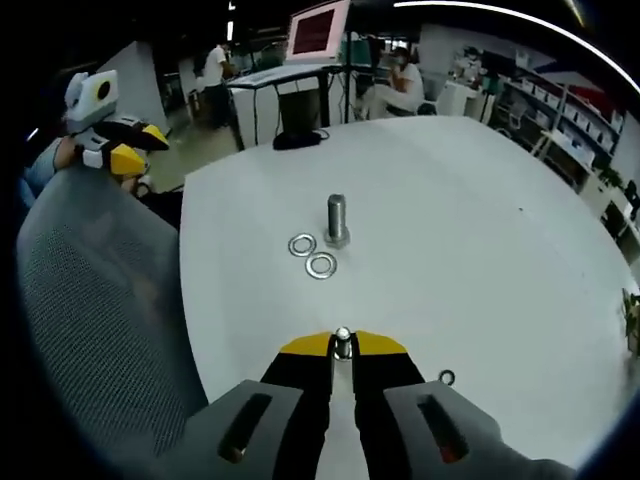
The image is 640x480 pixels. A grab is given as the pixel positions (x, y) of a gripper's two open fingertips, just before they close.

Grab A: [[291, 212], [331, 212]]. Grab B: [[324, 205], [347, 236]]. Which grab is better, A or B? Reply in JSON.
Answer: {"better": "B", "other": "finger_hits_object"}

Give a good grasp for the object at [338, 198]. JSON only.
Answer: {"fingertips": [[316, 219], [358, 220]]}

